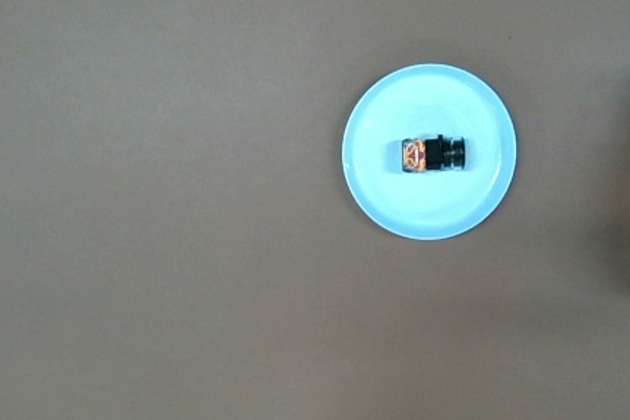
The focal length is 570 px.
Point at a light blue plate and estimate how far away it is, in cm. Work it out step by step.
Pixel: (423, 98)
Edges: (429, 65), (429, 239)
Size in pixels = 239 - 65 = 174 px
Real size ≈ 18.5 cm
Distance from the camera = focal length × real size / size in pixels = 570 × 18.5 / 174 = 60.6 cm
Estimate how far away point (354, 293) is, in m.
0.658
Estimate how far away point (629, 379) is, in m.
0.669
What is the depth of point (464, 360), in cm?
67.0
